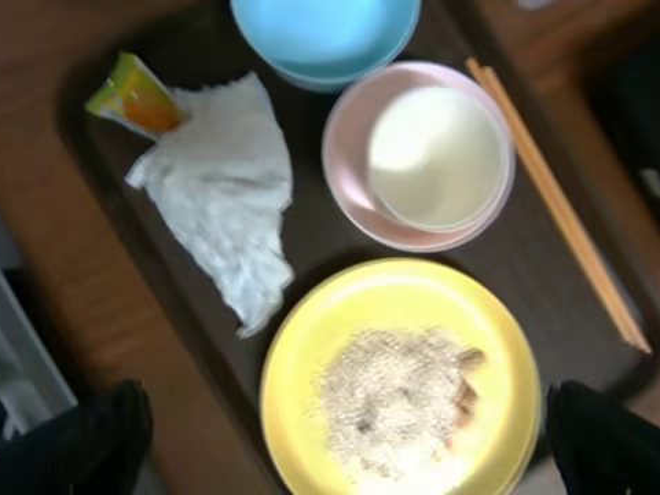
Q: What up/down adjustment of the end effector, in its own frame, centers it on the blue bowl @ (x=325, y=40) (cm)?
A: It's 6.6 centimeters up.
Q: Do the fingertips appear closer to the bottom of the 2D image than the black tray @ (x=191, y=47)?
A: Yes.
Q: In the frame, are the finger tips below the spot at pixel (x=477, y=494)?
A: No.
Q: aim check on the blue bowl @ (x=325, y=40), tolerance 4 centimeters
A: No
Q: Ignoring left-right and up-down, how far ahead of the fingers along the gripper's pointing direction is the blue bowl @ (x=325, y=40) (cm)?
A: 26.5 centimeters from the fingertips.
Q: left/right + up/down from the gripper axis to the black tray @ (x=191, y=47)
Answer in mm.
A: Shift 111 millimeters left and 62 millimeters up.
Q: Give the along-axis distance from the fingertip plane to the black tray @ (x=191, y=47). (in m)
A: Around 0.281 meters to go.
